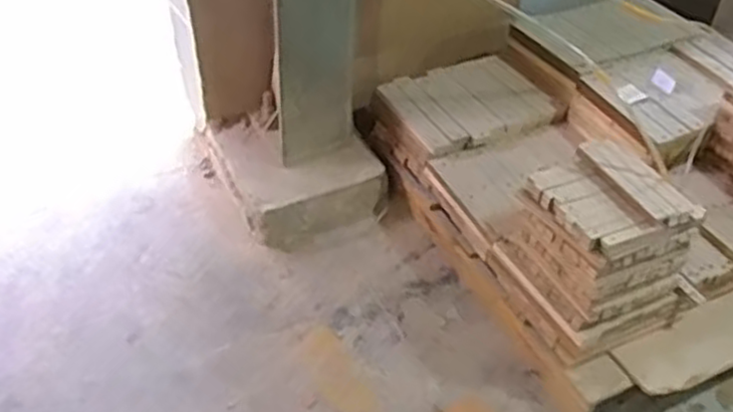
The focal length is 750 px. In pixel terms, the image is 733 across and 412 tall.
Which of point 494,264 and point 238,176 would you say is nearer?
point 494,264

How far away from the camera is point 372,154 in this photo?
6.786 ft

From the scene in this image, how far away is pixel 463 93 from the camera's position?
6.636 ft

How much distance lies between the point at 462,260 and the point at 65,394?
0.939 meters

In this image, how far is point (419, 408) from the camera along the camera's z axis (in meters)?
1.602

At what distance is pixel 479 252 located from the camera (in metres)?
1.773

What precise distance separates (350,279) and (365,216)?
0.225m

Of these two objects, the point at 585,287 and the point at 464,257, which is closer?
the point at 585,287

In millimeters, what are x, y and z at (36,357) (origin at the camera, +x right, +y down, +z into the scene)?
(-696, 322, 1620)

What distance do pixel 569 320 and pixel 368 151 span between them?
78.4 cm

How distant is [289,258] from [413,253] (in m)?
0.319

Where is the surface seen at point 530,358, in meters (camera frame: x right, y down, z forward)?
(0.371, 0.346, 1.676)

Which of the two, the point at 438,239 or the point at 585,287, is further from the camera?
the point at 438,239

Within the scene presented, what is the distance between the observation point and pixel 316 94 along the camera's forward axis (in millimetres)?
1908

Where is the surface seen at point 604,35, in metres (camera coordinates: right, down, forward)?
(0.637, -0.457, 2.011)

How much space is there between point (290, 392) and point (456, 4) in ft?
3.938

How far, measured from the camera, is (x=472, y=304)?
1.797m

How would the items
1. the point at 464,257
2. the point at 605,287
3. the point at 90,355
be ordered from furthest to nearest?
the point at 464,257, the point at 90,355, the point at 605,287

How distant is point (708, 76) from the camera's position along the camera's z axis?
6.293 feet

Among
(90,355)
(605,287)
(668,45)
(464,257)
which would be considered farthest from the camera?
(668,45)

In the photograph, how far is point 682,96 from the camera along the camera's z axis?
1.892m

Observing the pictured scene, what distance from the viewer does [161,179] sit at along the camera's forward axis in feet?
6.855

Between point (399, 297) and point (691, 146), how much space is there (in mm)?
785
